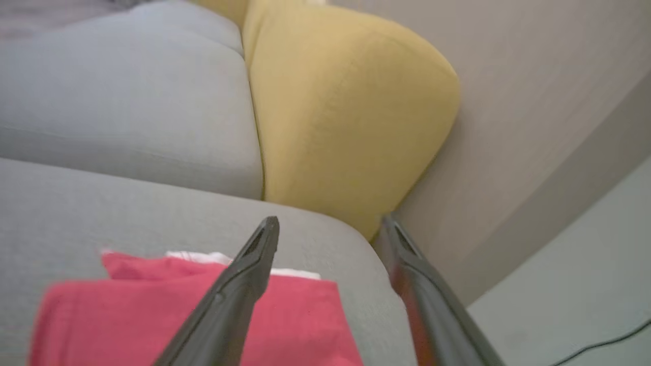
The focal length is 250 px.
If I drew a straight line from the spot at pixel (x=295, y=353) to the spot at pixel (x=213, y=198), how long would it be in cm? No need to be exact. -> 25 cm
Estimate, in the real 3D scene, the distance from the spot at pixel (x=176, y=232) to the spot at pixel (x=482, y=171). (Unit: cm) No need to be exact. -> 50 cm
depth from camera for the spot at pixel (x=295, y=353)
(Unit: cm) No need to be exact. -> 20 cm
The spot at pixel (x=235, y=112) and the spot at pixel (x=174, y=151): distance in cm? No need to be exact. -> 27 cm
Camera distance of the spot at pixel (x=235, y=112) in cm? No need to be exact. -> 68 cm
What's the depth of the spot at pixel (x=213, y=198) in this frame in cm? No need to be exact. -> 37 cm
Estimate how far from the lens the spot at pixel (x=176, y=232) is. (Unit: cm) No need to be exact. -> 28 cm
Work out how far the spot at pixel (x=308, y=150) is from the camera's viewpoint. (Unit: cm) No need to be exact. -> 47 cm
